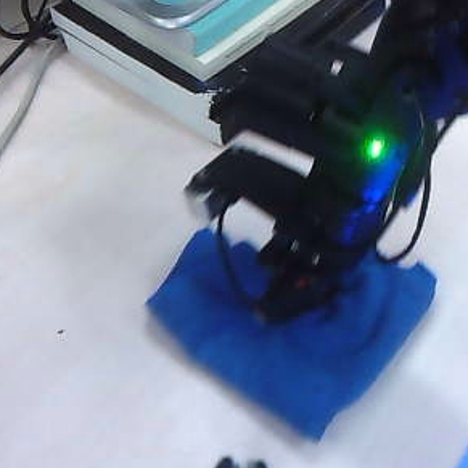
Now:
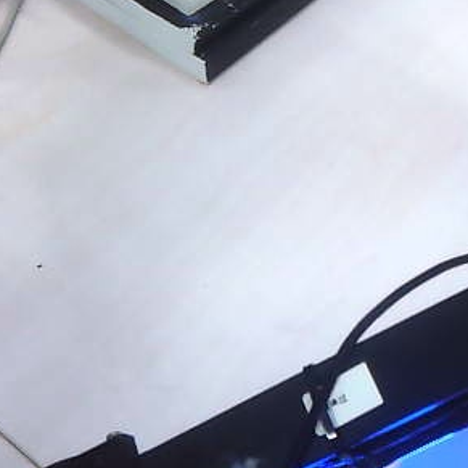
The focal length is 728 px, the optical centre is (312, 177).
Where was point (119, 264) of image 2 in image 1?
[139, 328]
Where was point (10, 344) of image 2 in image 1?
[32, 412]
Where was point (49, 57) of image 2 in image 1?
[69, 124]
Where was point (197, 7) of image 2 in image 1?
[211, 73]
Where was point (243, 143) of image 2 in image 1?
hidden
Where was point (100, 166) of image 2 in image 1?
[119, 230]
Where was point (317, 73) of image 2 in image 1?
hidden
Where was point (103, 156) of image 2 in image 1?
[122, 221]
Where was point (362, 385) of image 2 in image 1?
moved
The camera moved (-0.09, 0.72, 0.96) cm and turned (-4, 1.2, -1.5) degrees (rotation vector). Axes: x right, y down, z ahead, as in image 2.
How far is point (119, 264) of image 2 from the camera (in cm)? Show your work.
In image 1: (139, 328)
Lens distortion: small
With the camera's turn undone = (139, 328) rotated by (4, -1.2, 1.5) degrees = (122, 272)
Parallax in y = 272 - 264 = 8 px, too small to triangulate
Estimated depth ~ 55.3 cm
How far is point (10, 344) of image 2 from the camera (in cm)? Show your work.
In image 1: (32, 412)
Lens distortion: small
With the camera's turn undone = (32, 412) rotated by (4, -1.2, 1.5) degrees = (15, 351)
Parallax in y = 351 - 344 = 7 px, too small to triangulate
Estimated depth ~ 50.6 cm
